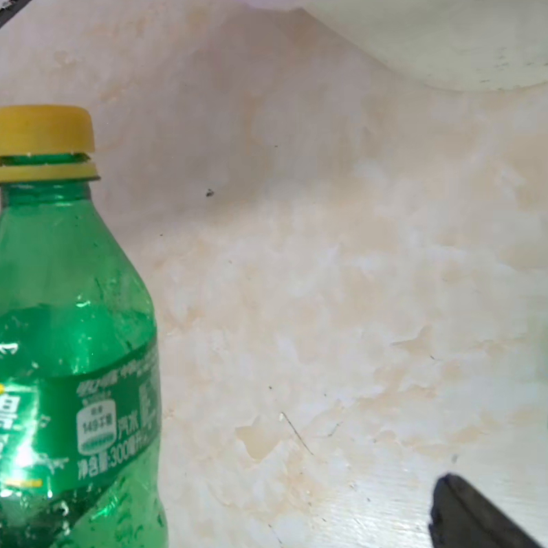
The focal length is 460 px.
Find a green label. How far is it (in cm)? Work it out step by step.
Position in the image: (52, 434)
Edge pixels: (55, 378), (68, 489)
Span in the image = sqrt((68 - 55)^2 + (489 - 378)^2) = 112 px
Actual span: about 3.0 cm
Depth = focal length * actual span / span in the image = 460 * 3.0 / 112 = 12.3 cm
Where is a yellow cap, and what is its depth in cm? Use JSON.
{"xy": [25, 130], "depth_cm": 12.3}
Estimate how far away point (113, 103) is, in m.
0.482
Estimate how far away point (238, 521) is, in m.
0.381
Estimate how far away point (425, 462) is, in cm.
29.4
